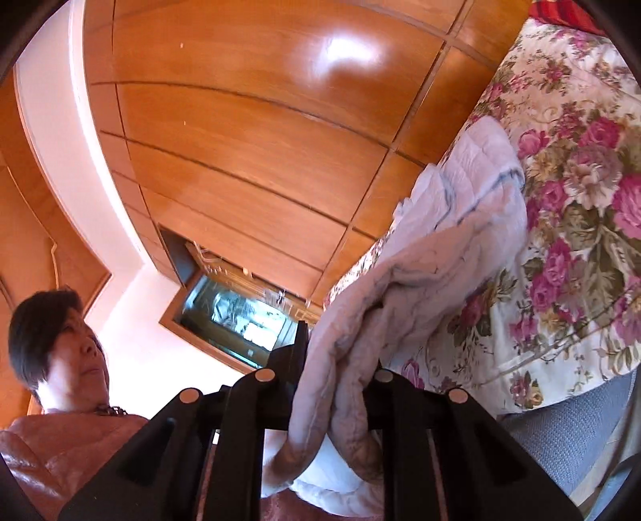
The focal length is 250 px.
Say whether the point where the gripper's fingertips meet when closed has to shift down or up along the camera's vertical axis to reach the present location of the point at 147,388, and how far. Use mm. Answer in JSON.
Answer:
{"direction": "down", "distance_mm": 1324}

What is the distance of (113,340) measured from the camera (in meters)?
2.076

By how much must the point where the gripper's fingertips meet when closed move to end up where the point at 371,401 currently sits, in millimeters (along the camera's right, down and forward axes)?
(18, 13, -48)

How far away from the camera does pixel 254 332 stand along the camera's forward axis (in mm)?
3162

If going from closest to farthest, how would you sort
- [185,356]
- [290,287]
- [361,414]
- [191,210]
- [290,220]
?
[361,414] → [290,220] → [191,210] → [290,287] → [185,356]

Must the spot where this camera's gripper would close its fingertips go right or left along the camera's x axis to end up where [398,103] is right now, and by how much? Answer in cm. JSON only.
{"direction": "right", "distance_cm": 20.9}

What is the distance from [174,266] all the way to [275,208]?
1.644m

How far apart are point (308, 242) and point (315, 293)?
0.458 metres

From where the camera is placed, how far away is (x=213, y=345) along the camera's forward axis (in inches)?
109.34

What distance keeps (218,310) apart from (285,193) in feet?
8.328

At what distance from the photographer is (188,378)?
2.296 meters

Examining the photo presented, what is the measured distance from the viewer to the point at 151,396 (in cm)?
201.9

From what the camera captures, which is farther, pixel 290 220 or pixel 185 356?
pixel 185 356

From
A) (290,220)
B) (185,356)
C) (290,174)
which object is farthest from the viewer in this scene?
(185,356)

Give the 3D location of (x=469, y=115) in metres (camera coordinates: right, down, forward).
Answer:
(0.364, -0.372, 0.434)

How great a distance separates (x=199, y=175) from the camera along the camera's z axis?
3.352 feet

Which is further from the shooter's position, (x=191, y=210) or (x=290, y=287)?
(x=290, y=287)

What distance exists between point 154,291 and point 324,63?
299.5 cm

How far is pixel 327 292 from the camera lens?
4.769 feet

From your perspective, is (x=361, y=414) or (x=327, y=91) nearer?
(x=361, y=414)

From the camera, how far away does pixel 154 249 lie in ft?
6.497

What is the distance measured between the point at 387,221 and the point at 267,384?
872 millimetres

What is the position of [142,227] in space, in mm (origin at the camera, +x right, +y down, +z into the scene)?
(-1528, -351, 1704)

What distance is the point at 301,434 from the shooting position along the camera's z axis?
0.239ft

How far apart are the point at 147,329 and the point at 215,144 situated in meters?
2.500

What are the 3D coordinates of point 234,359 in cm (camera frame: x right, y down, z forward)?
(-99.7, 106.6, 264.0)

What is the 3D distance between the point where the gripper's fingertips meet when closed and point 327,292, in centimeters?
132.0
